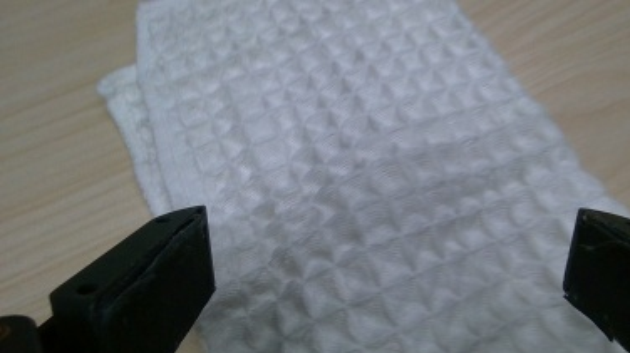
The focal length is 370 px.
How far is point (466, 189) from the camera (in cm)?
13.3
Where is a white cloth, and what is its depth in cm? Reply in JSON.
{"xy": [334, 117], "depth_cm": 15.1}
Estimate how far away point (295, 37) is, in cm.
17.1
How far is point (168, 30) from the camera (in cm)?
17.9
